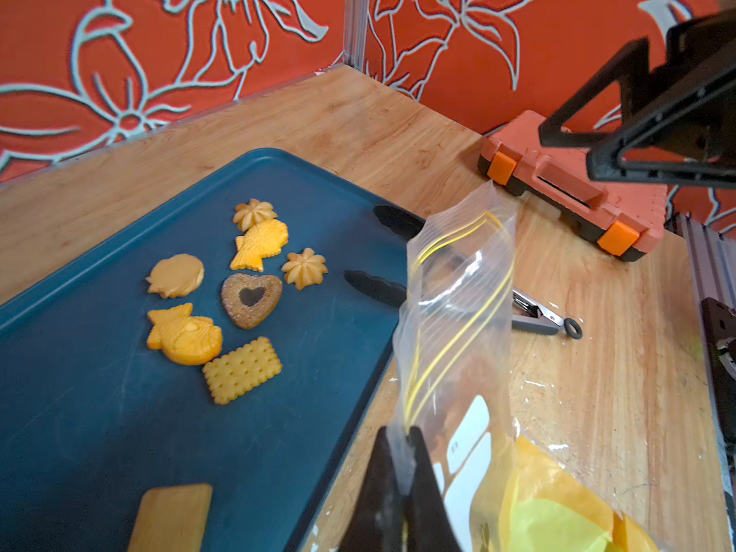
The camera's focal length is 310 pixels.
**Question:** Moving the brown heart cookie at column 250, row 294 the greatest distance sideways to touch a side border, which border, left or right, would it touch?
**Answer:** right

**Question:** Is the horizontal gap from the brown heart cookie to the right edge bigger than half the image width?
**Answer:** yes

